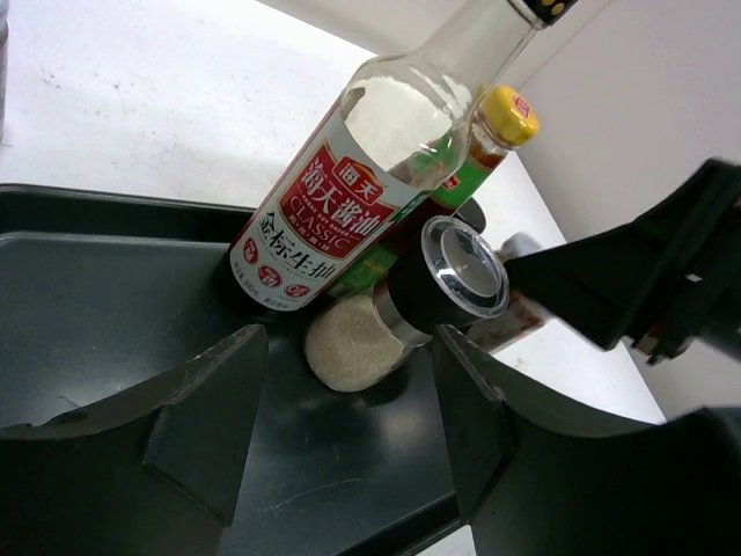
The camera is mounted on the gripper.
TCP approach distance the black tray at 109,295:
7.3 centimeters
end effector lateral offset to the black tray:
13.8 centimeters to the left
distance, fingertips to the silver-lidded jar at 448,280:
9.1 centimeters
